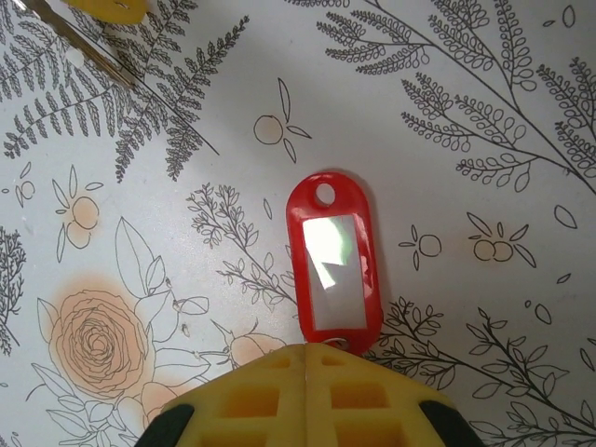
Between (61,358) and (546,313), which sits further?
(61,358)

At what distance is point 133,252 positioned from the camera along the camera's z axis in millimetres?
114

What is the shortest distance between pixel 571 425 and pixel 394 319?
48mm

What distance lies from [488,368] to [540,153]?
0.178ft

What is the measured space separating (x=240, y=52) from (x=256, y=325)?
0.077 metres

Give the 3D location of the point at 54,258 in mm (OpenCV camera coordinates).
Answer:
(-83, 12, 122)

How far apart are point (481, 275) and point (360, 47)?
6.5 centimetres

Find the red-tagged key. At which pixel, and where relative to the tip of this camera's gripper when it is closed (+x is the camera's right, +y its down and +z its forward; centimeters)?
(332, 265), offset (0.7, -2.4, 0.5)

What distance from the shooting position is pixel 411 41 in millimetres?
89

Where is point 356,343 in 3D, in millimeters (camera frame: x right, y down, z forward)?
(15, 32, 98)

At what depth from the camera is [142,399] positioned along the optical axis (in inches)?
4.65

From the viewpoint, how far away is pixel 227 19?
99mm

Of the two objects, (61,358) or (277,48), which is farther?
(61,358)

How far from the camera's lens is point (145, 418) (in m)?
0.119

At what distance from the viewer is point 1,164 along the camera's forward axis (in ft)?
0.405

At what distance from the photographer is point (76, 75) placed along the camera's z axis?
113 mm

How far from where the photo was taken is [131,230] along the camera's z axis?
11.3 centimetres
